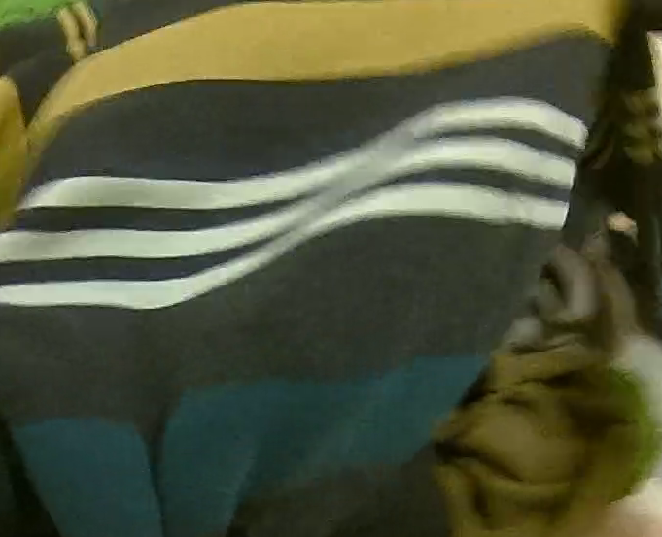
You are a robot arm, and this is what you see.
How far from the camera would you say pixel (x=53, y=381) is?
It's about 4.2 inches away.

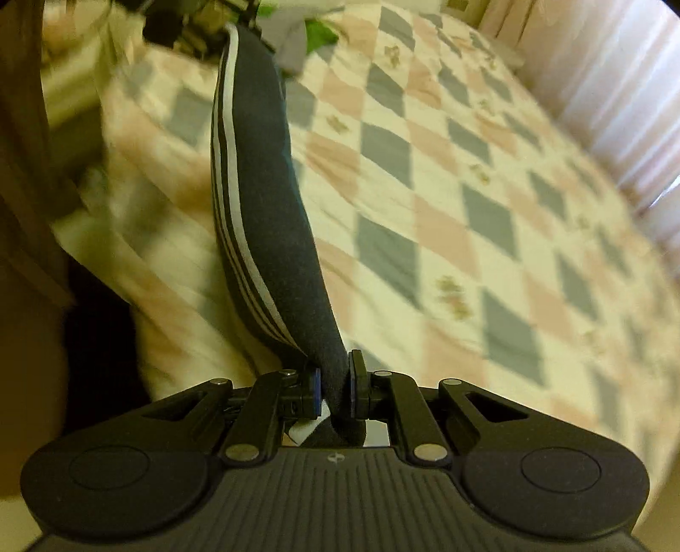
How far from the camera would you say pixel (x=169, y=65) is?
It's about 23.1 inches away.

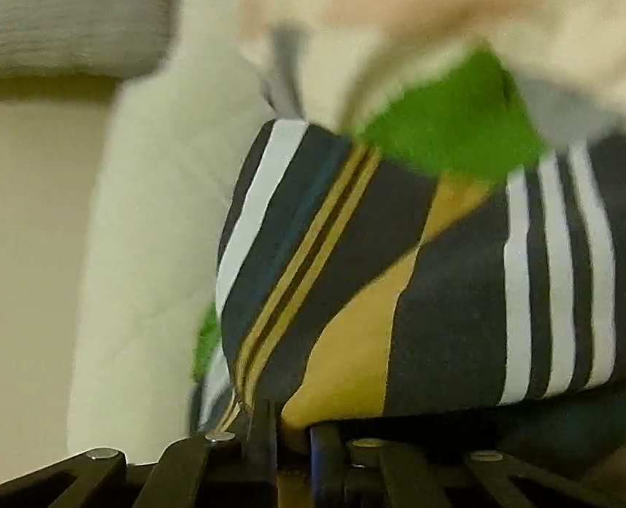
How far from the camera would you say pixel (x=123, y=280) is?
It's about 26.0 inches away.

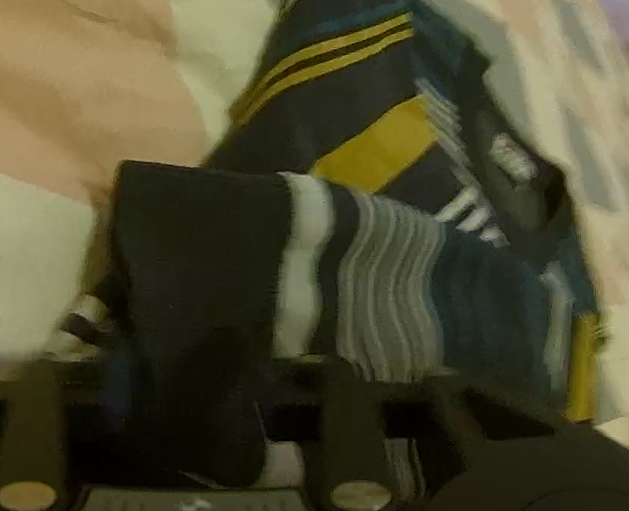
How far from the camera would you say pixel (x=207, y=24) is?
It's about 7.9 inches away.

